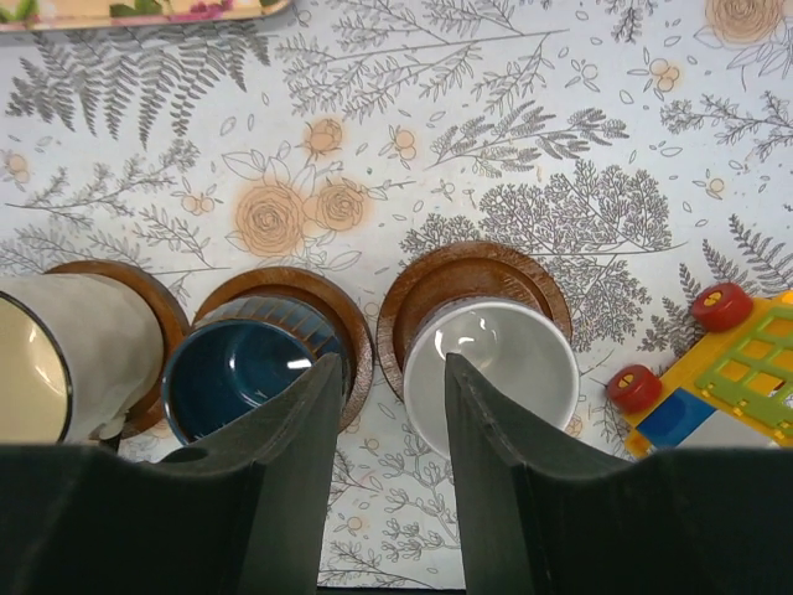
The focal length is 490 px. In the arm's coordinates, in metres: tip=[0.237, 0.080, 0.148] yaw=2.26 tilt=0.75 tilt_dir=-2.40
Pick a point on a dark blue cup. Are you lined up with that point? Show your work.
Dark blue cup: pixel (240, 356)
Where the gripper would land, going straight down: (408, 310)
Gap right in the picture ≈ -0.094 m
Gap up in the picture ≈ -0.025 m
Picture right, in the arm's axes = (cos(yaw), sin(yaw)) = (cos(2.26), sin(2.26)) = (-0.636, 0.772)
Picture up, in the arm's axes = (-sin(yaw), cos(yaw)) = (-0.772, -0.636)
Move = gap right · picture right + gap up · picture up = -0.094 · (-0.636, 0.772) + (-0.025) · (-0.772, -0.636) = (0.079, -0.057) m
Target = tip + move = (0.237, 0.080) + (0.079, -0.057) = (0.316, 0.023) m
Length of the move = √(0.079² + (-0.057)²) = 0.097 m
Lined up (within 0.02 m)? 0.097 ≥ 0.02, so no
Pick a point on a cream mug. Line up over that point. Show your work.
Cream mug: pixel (81, 337)
Where the gripper would land, going straight down: (408, 310)
Gap right in the picture ≈ -0.141 m
Gap up in the picture ≈ -0.003 m
Picture right, in the arm's axes = (cos(yaw), sin(yaw)) = (cos(2.26), sin(2.26)) = (-0.636, 0.772)
Picture up, in the arm's axes = (-sin(yaw), cos(yaw)) = (-0.772, -0.636)
Move = gap right · picture right + gap up · picture up = -0.141 · (-0.636, 0.772) + (-0.003) · (-0.772, -0.636) = (0.092, -0.107) m
Target = tip + move = (0.237, 0.080) + (0.092, -0.107) = (0.329, -0.027) m
Length of the move = √(0.092² + (-0.107)²) = 0.141 m
Already lined up (within 0.02 m)? 0.141 ≥ 0.02, so no
